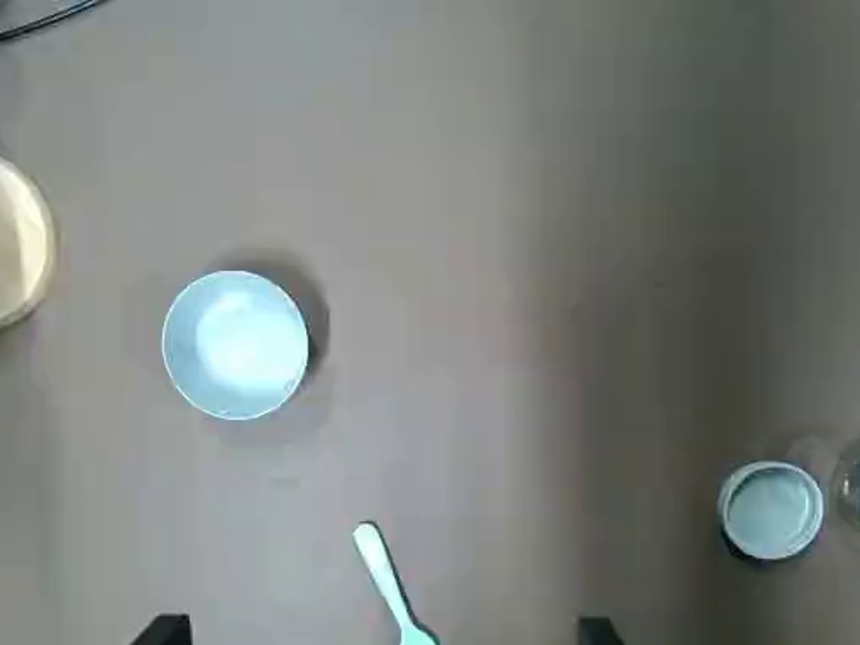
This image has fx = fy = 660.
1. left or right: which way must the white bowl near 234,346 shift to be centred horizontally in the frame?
right
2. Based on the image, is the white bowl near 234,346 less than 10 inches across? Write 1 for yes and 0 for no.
1
